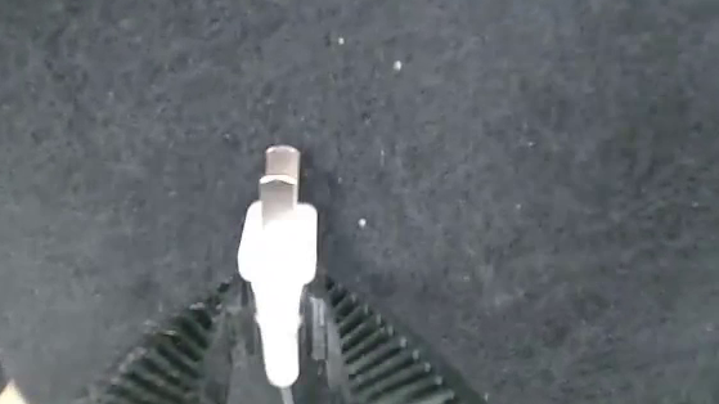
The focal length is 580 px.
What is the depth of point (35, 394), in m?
0.156
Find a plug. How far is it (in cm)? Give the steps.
Location: (278, 248)
Opposite edges: (238, 266), (315, 266)
Apparent size = 315 - 238 = 77 px
Physical size ≈ 1.6 cm
Depth = focal length * physical size / apparent size = 580 * 1.6 / 77 = 12.1 cm
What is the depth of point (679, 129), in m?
0.116
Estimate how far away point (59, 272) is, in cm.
13.8
